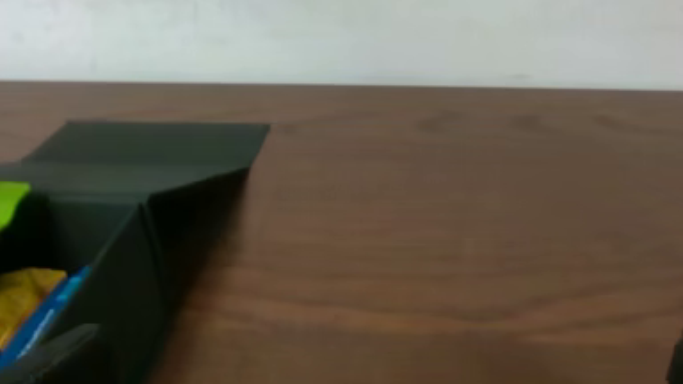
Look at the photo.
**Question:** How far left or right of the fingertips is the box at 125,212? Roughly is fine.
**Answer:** Estimate: 13 centimeters to the left.

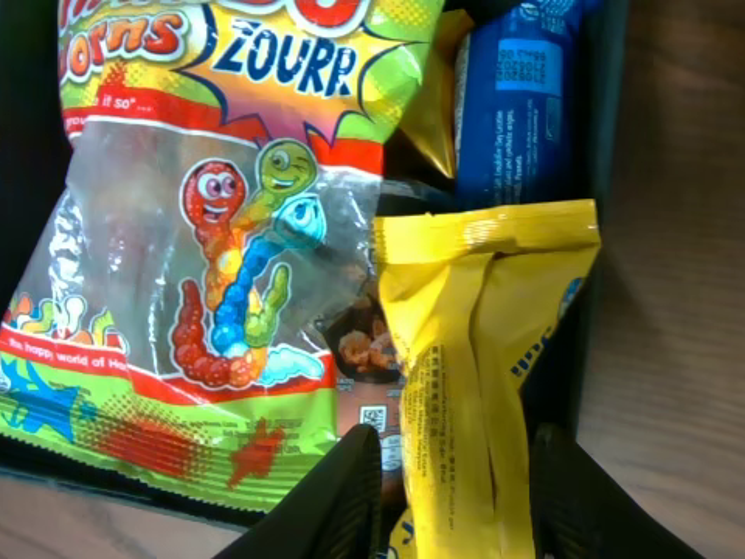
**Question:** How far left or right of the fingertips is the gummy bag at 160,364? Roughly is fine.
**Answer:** Estimate: 8 centimeters to the left.

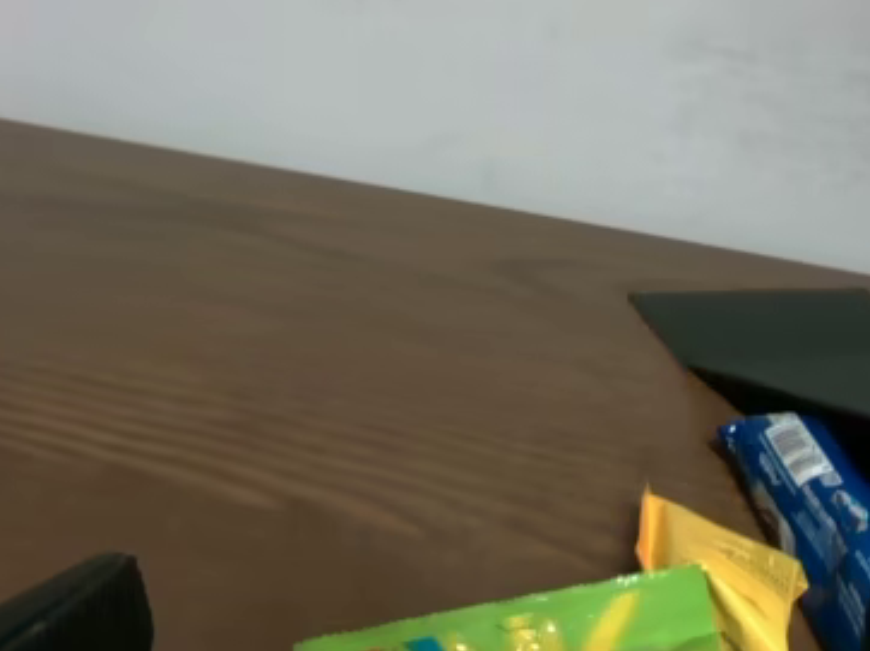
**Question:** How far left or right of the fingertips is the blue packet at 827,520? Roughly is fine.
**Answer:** Estimate: 13 centimeters to the right.

